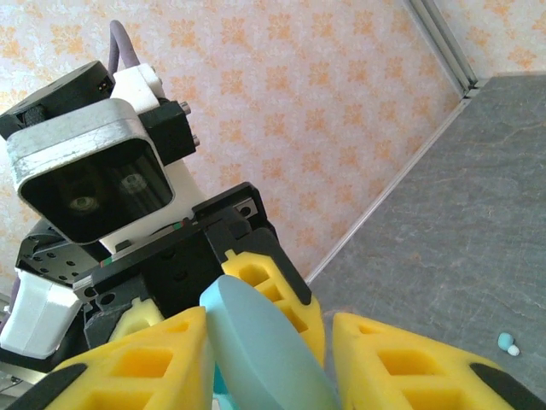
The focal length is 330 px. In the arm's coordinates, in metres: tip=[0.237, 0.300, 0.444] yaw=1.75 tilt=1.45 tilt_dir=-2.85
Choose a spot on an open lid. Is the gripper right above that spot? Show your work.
Open lid: at (257, 342)
Where the gripper would land: (277, 327)
Error right in the image: about 0.001 m
Error up in the image: about -0.009 m
Image right, in the arm's axes = (cos(yaw), sin(yaw)) = (cos(1.75), sin(1.75)) = (-0.178, 0.984)
Image up, in the arm's axes = (-sin(yaw), cos(yaw)) = (-0.984, -0.178)
Move = error right * image right + error up * image up = 0.001 * (-0.178, 0.984) + (-0.009) * (-0.984, -0.178) = (0.009, 0.003) m
New position = tip + move = (0.237, 0.300) + (0.009, 0.003) = (0.246, 0.303) m
Length of the move = sqrt(0.009^2 + 0.003^2) = 0.009 m
Lined up (within 0.02 m)? 0.009 < 0.02, so yes
